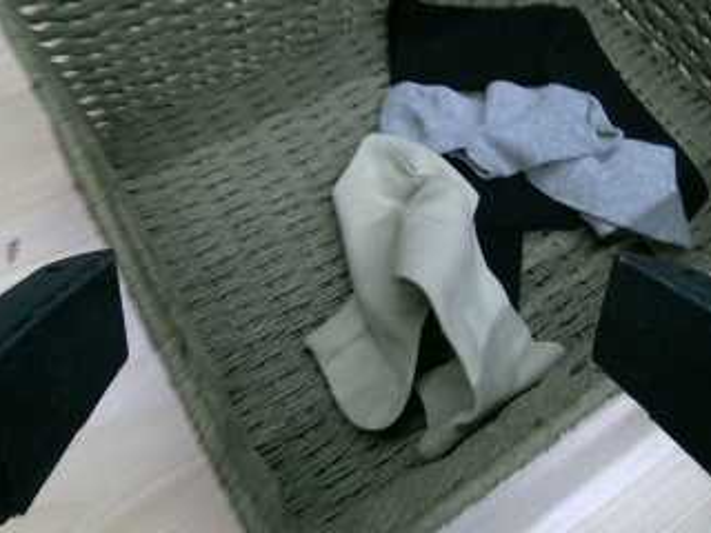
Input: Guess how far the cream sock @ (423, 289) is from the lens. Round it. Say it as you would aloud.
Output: Twenty-two centimetres
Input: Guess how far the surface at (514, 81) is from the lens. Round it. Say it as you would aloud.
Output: Thirty-two centimetres
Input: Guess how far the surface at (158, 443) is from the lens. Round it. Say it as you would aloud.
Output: Twenty-three centimetres
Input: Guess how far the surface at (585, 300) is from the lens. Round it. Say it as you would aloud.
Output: Twenty-eight centimetres
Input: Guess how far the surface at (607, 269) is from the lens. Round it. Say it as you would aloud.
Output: Twenty-nine centimetres
